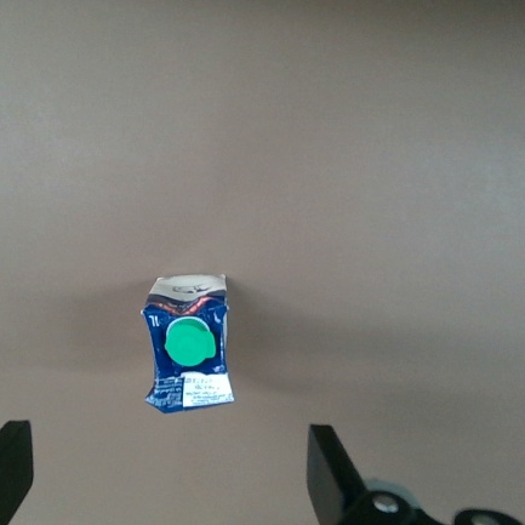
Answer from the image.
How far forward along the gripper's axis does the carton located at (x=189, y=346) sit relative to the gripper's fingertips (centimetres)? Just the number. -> 16.5
